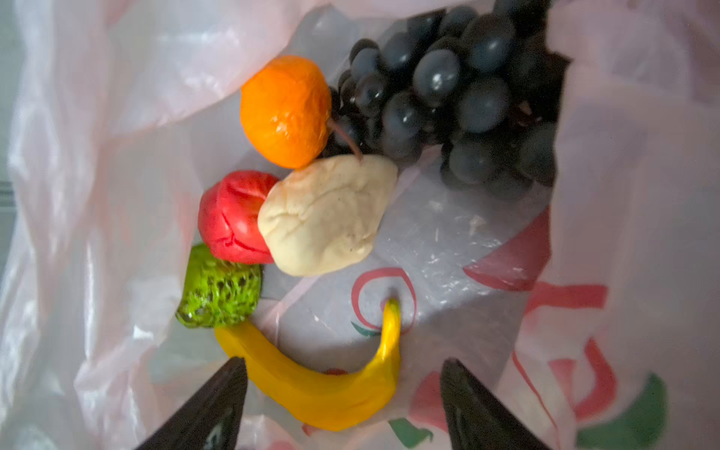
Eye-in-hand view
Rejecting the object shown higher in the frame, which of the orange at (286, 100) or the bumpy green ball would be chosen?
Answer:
the bumpy green ball
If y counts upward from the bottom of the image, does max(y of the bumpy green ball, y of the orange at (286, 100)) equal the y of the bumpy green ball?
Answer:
no
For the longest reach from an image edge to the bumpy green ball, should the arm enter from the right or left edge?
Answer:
right
